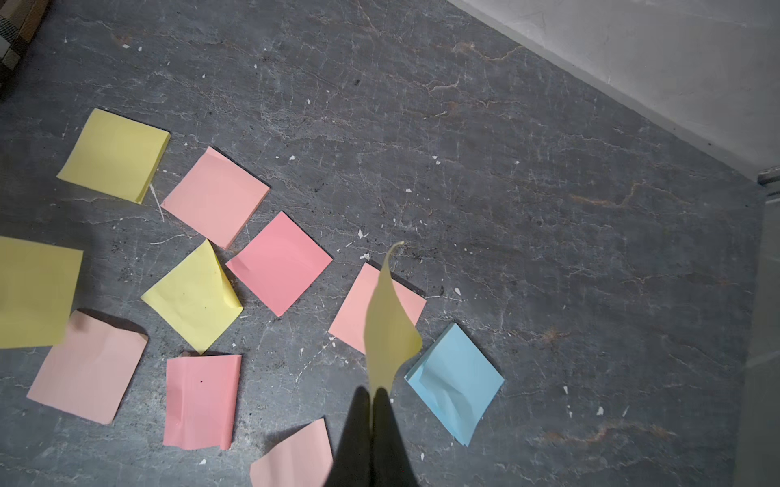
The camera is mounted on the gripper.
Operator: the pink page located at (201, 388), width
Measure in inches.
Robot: 2.4 in
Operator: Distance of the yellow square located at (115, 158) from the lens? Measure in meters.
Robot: 0.272 m
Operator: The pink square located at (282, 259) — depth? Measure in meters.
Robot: 0.286 m
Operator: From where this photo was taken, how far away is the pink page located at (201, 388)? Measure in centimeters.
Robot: 25.6 cm
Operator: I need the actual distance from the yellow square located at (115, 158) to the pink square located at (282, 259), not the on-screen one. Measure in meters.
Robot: 0.189 m
